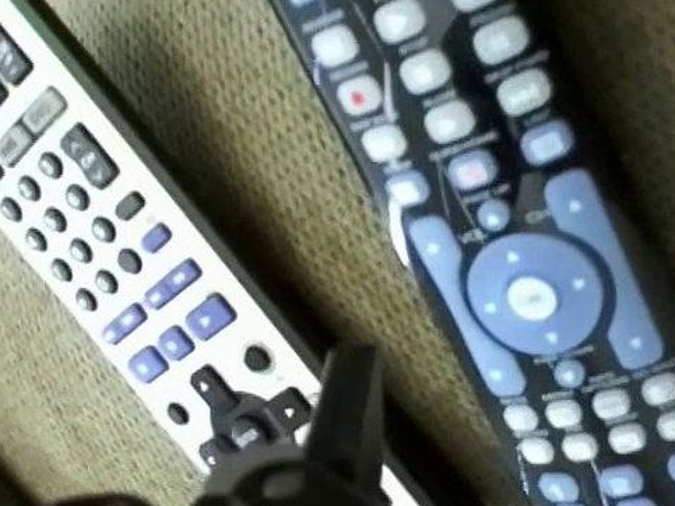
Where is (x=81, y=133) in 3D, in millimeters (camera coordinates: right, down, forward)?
(-53, -25, 226)

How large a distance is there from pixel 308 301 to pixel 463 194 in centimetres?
7.5

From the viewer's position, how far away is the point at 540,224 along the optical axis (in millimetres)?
177

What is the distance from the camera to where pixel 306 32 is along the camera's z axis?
0.18 metres

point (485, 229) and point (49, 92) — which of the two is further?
point (49, 92)

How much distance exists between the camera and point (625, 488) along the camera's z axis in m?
0.20

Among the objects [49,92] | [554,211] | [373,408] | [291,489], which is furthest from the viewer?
[49,92]

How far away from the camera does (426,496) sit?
23.4 centimetres

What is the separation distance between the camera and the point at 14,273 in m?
0.30

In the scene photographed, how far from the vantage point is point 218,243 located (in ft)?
0.74

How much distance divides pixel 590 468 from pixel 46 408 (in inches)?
6.60

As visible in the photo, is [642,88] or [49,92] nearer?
[642,88]

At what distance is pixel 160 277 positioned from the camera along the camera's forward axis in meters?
0.23

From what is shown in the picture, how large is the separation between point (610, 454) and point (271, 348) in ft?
0.25

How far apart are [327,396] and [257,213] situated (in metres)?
0.11

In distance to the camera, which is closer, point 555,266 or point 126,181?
point 555,266

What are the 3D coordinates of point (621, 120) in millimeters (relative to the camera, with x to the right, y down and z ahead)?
(54, -25, 190)

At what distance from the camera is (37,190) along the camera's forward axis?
23.9 cm

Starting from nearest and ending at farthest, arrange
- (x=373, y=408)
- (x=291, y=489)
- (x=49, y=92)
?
(x=291, y=489) < (x=373, y=408) < (x=49, y=92)

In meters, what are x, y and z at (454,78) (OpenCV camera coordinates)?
(0.020, -0.029, 0.170)

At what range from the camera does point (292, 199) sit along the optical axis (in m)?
0.24

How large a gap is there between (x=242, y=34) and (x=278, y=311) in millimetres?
62
